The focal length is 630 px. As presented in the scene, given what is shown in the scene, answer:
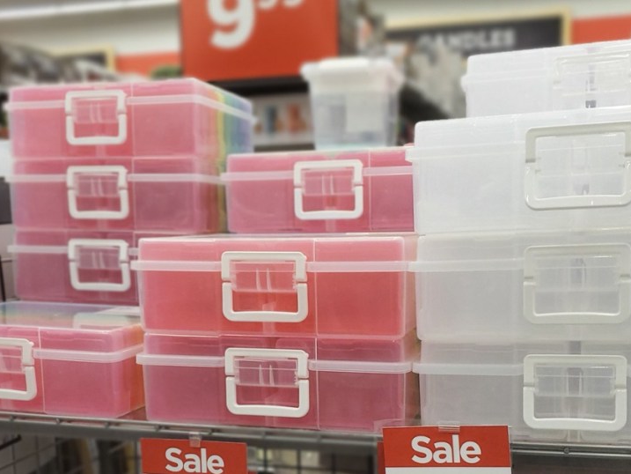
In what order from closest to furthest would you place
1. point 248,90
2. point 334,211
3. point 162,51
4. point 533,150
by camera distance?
point 533,150, point 334,211, point 248,90, point 162,51

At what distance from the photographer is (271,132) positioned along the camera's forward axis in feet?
6.40

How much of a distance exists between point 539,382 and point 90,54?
493 centimetres

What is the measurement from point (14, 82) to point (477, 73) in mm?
2734

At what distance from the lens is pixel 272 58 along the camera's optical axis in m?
1.88

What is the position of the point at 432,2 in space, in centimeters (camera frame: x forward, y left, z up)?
(432, -81, 162)

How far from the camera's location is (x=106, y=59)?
4903 millimetres

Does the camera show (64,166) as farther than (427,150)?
Yes

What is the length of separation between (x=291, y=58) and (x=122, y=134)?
3.21ft

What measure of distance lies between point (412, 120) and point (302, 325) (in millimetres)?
1339

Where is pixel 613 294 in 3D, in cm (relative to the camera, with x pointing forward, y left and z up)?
(67, -32, -6)

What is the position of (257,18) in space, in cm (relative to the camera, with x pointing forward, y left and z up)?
(187, 17, 65)

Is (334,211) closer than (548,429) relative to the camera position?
No

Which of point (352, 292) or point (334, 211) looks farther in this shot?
point (334, 211)

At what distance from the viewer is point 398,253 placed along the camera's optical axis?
2.46 ft

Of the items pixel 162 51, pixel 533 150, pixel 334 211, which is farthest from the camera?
pixel 162 51

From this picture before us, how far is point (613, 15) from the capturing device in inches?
157

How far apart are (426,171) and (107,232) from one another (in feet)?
1.81

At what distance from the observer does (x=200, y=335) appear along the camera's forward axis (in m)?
0.81

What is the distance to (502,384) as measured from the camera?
72 cm

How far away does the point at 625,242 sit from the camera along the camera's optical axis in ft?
2.18

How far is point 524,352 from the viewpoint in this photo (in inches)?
28.0

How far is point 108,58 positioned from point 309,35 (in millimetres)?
3515
